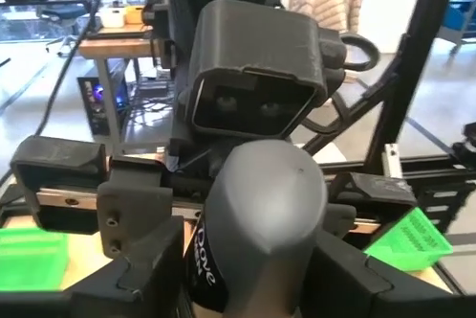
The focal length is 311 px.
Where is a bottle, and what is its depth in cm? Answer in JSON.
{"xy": [261, 220], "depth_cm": 7.0}
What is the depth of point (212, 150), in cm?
14.9
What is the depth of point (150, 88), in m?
2.67
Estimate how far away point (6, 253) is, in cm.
50.6
